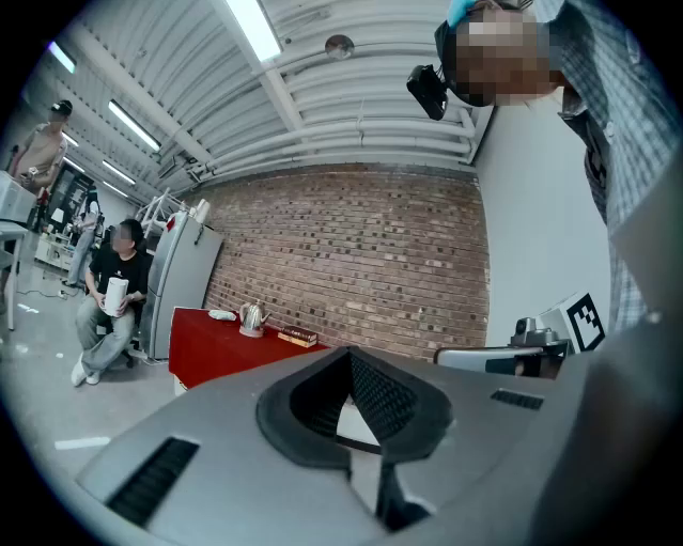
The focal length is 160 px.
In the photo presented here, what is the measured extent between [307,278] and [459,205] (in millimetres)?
1437

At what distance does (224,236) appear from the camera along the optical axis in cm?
172.7

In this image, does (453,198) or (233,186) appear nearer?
(453,198)

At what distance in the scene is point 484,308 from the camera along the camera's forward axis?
91.6cm

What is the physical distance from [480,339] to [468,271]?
19.43 inches

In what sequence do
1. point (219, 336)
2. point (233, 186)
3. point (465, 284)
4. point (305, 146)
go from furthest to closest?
point (233, 186)
point (305, 146)
point (465, 284)
point (219, 336)

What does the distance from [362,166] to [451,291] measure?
4.710ft

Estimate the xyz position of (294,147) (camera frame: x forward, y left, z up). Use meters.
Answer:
(1.409, 0.500, 1.322)

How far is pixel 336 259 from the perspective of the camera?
1.29 metres

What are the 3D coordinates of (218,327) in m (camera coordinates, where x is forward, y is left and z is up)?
(0.839, 0.765, -0.343)

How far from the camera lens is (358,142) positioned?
1.22 m

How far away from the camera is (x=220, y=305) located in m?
1.49

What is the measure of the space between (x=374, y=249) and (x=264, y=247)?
1.07 metres

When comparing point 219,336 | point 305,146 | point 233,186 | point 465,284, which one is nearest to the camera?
point 219,336

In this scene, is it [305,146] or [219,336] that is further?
[305,146]

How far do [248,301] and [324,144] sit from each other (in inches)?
66.53

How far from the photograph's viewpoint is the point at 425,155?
3.792 feet

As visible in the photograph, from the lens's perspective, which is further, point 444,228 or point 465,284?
point 444,228

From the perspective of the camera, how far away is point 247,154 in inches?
64.25

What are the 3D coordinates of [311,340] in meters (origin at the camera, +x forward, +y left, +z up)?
(1.052, 0.205, -0.463)

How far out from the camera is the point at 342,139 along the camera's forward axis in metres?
1.25

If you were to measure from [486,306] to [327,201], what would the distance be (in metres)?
1.59

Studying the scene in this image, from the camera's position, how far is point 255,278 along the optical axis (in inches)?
56.91
